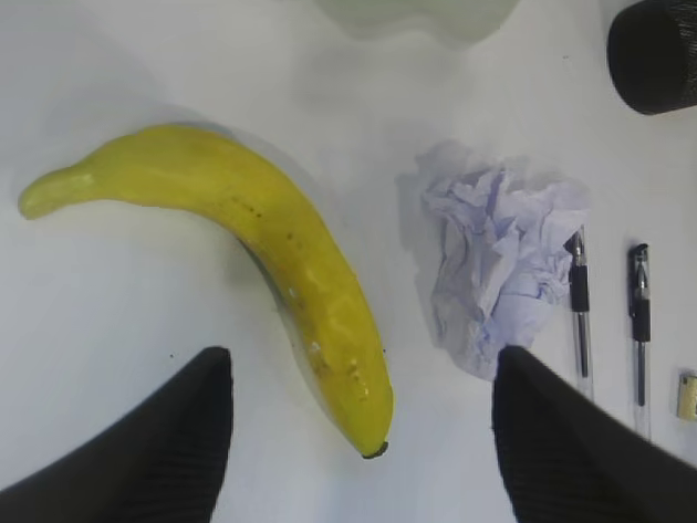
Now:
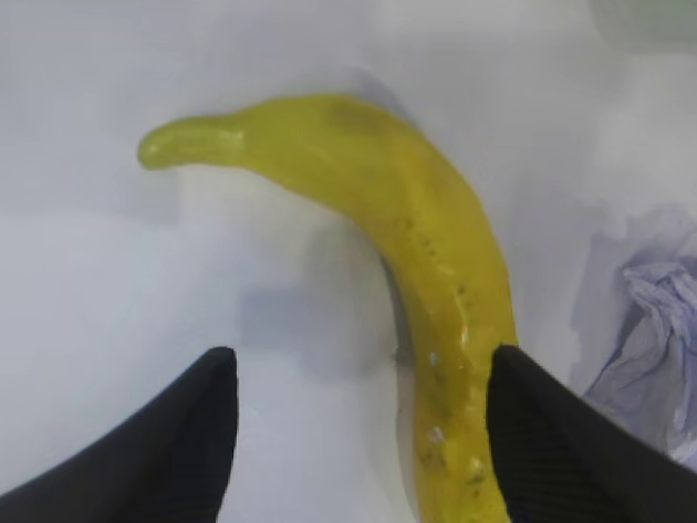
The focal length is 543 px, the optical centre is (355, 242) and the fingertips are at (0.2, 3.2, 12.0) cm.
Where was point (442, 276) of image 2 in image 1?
[272, 230]
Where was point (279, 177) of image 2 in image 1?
[131, 197]
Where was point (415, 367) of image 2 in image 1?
[287, 307]
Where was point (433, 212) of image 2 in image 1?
[247, 187]
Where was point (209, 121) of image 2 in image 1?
[65, 171]
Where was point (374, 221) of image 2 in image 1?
[208, 205]
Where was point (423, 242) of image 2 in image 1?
[248, 210]
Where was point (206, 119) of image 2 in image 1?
[62, 171]
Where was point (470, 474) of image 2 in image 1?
[347, 366]
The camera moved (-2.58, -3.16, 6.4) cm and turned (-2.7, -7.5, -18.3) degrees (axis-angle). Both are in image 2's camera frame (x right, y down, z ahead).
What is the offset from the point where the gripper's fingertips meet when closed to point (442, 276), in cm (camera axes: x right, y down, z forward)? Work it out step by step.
Match in image 1: (272, 230)
Lens distortion: small
With the camera's turn undone = (272, 230) rotated by (2.7, 7.5, 18.3) degrees = (354, 191)
Disparity in x = 354 − 442 = -88 px
Pixels from centre = 354 − 355 = -1 px
Depth = (focal length × move right − pixels from centre × move ahead) ÷ disparity = (543 × (-2.58) − (-1) × 6.4) ÷ (-88) = (-1400.94 − (-6.4)) ÷ (-88) = -1394.54 ÷ (-88) = 15.8 cm
Right of the camera = (x − centre x) × depth ÷ focal length = (442 − 355) × 15.8 ÷ 543 = 2.5 cm
Down from the camera = (y − centre y) × depth ÷ focal length = (276 − 242) × 15.8 ÷ 543 = 1.0 cm
From the fingertips = (right, down, depth) − fingertips = (2.5, 1.0, 15.8) − (0.2, 3.2, 12.0) = (2.3, -2.2, 3.8) cm
Would the fingertips close on that exact spot? no
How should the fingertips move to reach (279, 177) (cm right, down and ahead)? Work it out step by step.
Match in image 1: (131, 197)
Lens distortion: small
With the camera's turn undone = (131, 197) rotated by (2.7, 7.5, 18.3) degrees = (236, 119)
Disparity in y = 119 − 177 = -58 px
Pixels from centre = 119 − 242 = -123 px
Depth = (focal length × move down − pixels from centre × move ahead) ÷ disparity = (543 × (-3.16) − (-123) × 6.4) ÷ (-58) = (-1715.88 − (-787.2)) ÷ (-58) = -928.68 ÷ (-58) = 16.0 cm
Right of the camera = (x − centre x) × depth ÷ focal length = (279 − 355) × 16.0 ÷ 543 = -2.2 cm
Down from the camera = (y − centre y) × depth ÷ focal length = (177 − 242) × 16.0 ÷ 543 = -1.9 cm
From the fingertips = (right, down, depth) − fingertips = (-2.2, -1.9, 16.0) − (0.2, 3.2, 12.0) = (-2.4, -5.1, 4.0) cm
Would the fingertips close on that exact spot? no
